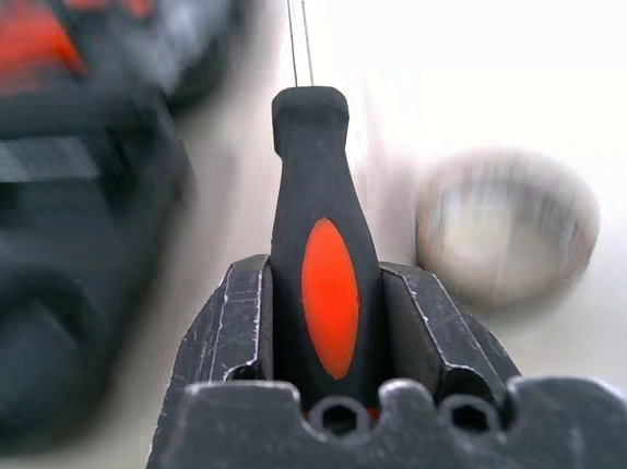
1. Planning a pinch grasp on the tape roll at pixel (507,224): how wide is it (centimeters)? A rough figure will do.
5 centimeters
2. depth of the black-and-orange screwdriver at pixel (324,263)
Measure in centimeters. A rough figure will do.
8 centimeters
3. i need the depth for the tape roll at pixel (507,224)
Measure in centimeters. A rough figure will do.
13 centimeters
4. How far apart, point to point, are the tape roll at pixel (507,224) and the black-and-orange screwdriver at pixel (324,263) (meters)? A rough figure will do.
0.08 meters
